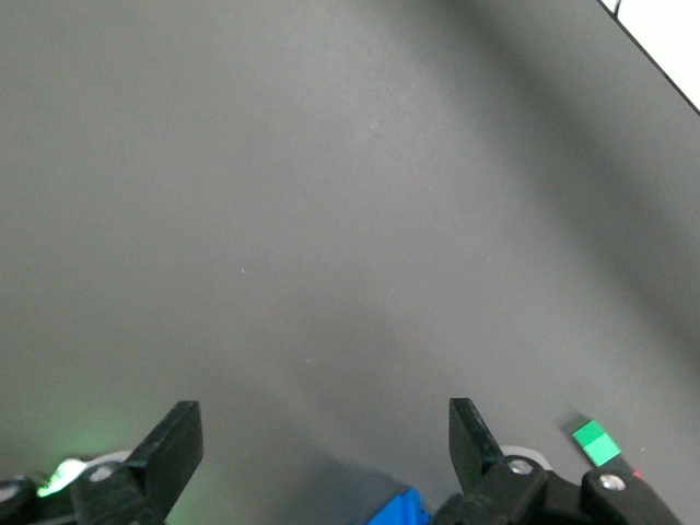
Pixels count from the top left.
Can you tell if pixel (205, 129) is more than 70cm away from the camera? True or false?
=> False
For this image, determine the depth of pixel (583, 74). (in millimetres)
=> 520mm
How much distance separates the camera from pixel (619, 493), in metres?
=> 0.092m
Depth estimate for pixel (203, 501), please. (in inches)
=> 26.6in
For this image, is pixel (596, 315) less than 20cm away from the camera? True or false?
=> False
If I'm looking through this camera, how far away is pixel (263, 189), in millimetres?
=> 584mm
